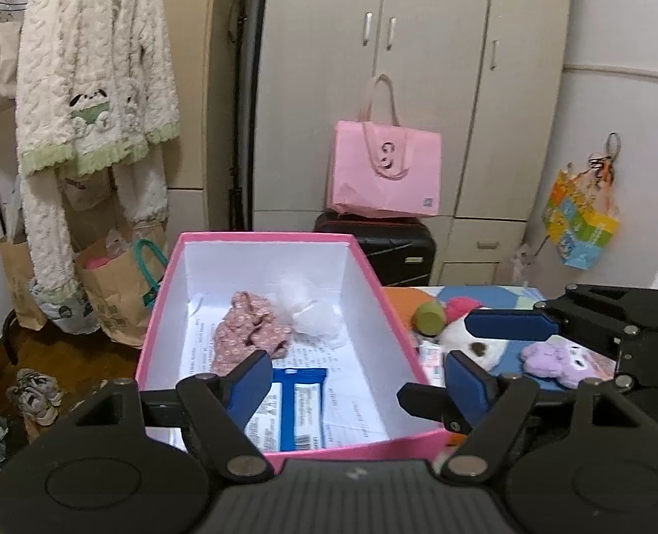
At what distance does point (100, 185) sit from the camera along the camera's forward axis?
112.7 centimetres

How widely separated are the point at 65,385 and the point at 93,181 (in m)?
0.71

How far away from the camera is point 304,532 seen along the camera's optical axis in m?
0.04

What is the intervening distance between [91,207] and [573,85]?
1789 millimetres

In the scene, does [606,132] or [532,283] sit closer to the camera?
[606,132]

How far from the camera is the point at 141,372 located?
227mm

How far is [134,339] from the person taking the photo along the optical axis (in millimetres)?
1047

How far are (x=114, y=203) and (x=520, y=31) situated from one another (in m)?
1.53

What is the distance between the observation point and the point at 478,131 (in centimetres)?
112.6

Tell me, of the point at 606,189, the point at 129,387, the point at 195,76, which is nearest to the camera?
the point at 129,387

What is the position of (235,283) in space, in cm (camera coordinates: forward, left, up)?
(44.9, 11.5, -1.9)

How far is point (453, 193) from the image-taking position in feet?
4.03

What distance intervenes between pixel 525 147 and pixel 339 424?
1.23 meters

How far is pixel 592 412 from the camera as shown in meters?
0.07

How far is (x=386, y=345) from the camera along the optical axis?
330 mm

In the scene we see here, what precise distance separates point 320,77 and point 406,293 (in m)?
0.75

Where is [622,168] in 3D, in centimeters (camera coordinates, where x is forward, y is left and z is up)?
(81.9, -84.8, 29.1)

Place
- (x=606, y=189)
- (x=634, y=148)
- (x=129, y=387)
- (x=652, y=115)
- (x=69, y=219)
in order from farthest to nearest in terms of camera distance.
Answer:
(x=69, y=219) → (x=606, y=189) → (x=634, y=148) → (x=652, y=115) → (x=129, y=387)

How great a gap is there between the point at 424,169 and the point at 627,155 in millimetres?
630

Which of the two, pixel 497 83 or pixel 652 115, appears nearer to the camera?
pixel 652 115

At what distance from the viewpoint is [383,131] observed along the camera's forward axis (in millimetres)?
1033

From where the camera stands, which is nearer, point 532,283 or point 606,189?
point 606,189

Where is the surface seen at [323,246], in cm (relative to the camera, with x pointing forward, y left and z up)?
(44.7, 0.7, 2.4)
